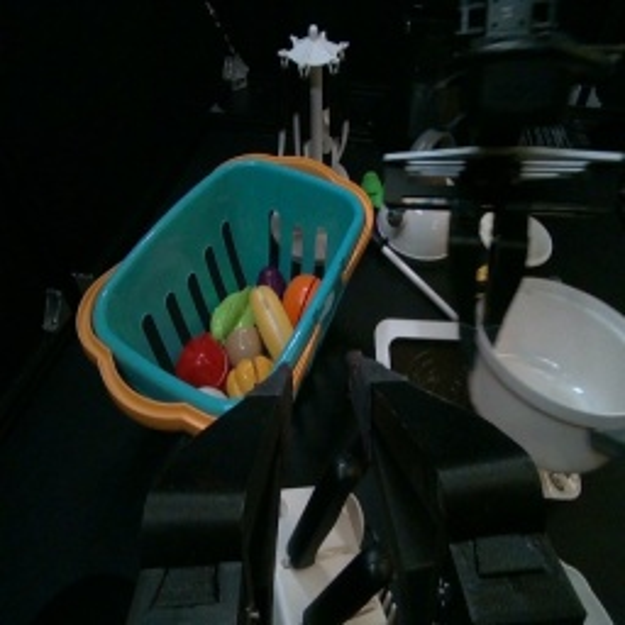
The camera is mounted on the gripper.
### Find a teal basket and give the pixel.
(233, 269)

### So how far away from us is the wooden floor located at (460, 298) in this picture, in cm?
not found

